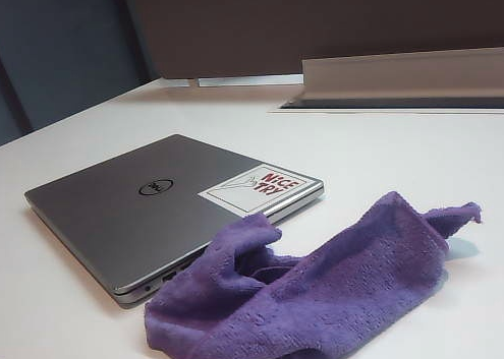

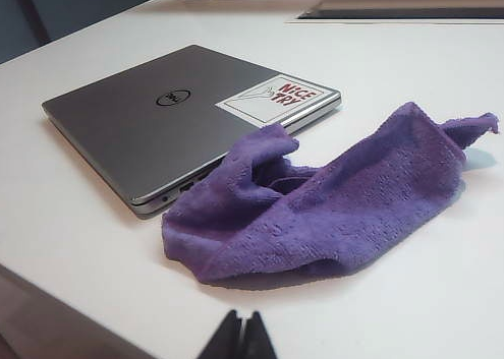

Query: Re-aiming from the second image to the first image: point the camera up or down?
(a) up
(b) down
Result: a
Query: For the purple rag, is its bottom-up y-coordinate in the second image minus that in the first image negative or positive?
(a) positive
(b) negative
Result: a
